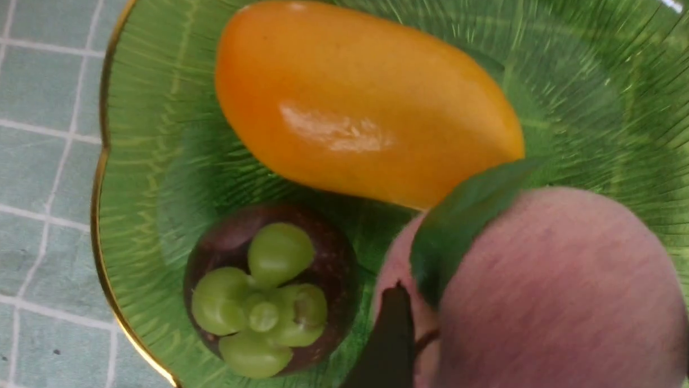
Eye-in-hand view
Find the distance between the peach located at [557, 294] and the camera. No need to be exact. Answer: The camera is 0.11 metres from the peach located at [557, 294].
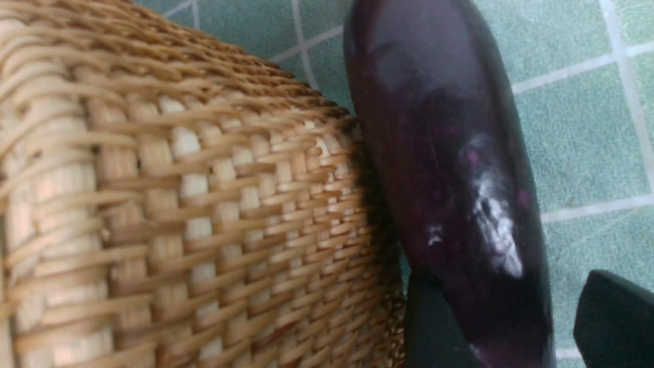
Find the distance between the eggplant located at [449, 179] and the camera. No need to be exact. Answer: The camera is 0.10 metres from the eggplant located at [449, 179].
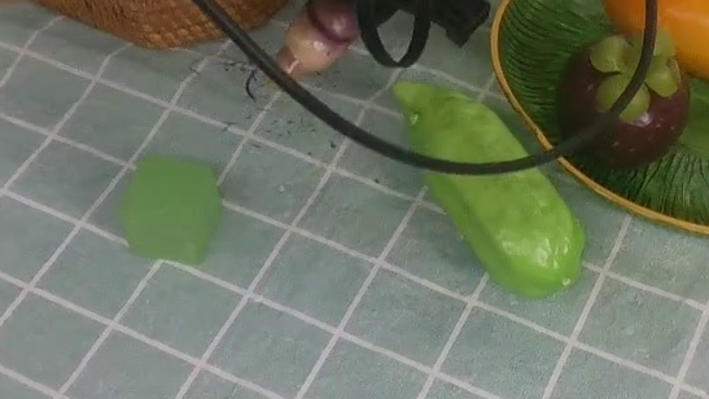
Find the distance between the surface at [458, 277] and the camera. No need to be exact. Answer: The camera is 0.54 metres from the surface at [458, 277].
